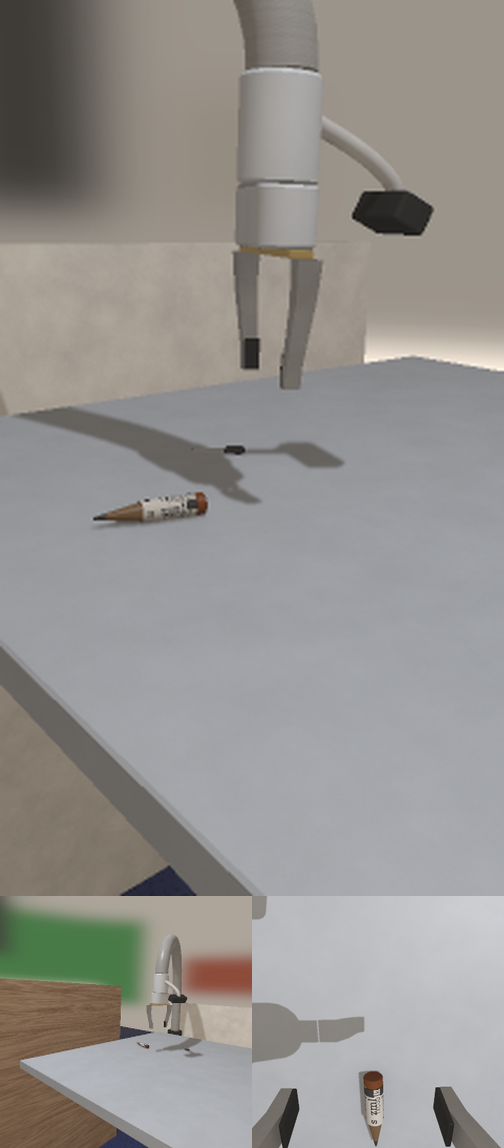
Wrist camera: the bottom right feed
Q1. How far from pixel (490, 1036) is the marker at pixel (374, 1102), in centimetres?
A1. 11.9

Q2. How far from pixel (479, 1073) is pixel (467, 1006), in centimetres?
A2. 7.0

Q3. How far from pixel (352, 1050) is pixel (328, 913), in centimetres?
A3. 11.6

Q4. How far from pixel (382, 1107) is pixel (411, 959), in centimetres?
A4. 13.9

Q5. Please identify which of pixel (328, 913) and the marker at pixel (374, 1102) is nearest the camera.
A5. pixel (328, 913)

